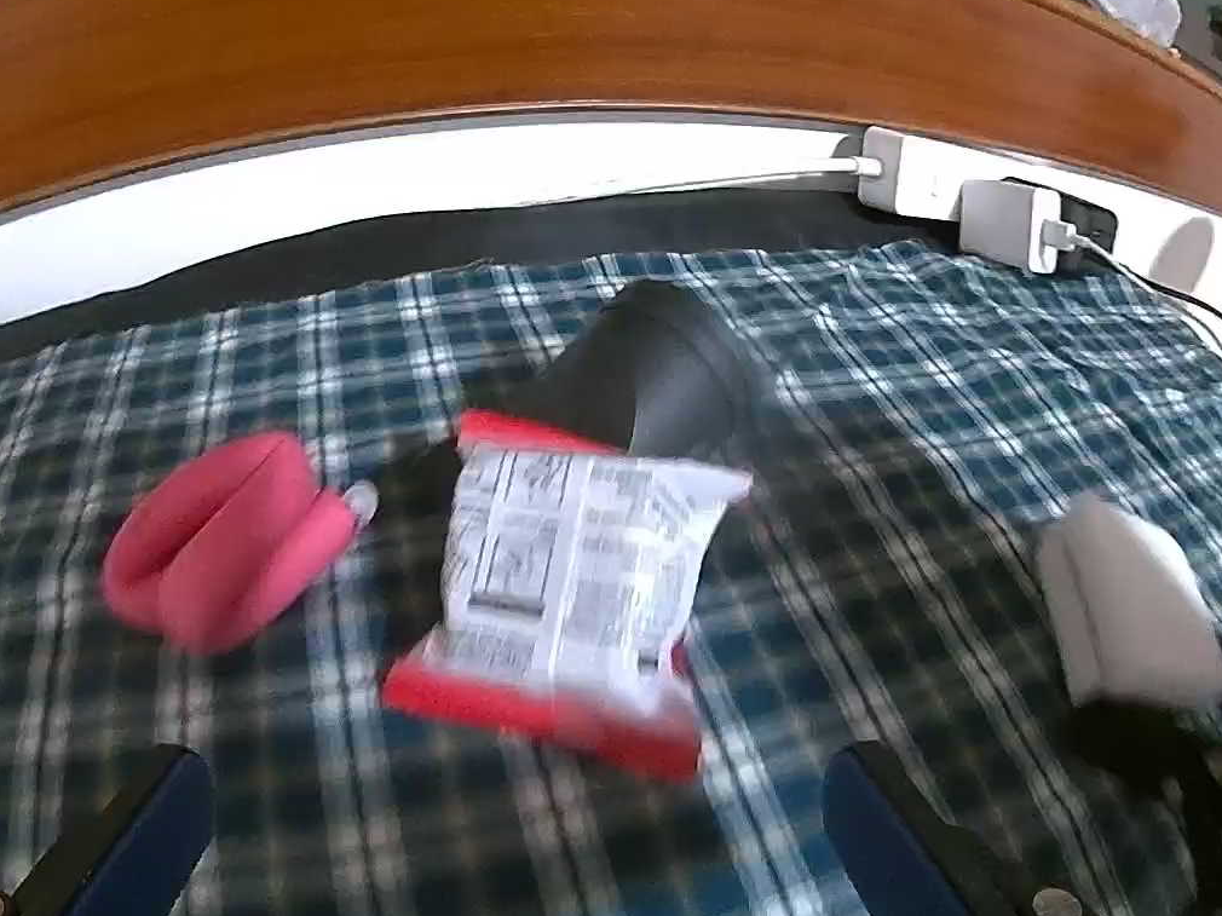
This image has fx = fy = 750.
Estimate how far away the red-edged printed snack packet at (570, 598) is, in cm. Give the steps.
Actual size ≈ 5.7 cm
Edge pixels: (537, 738), (606, 448)
Size in pixels = √((606 - 537)² + (738 - 448)²) = 298 px
Depth = focal length × actual size / size in pixels = 750 × 5.7 / 298 = 14.3 cm
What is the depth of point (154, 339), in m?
0.24
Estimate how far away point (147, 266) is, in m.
0.27
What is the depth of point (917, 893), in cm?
7.3
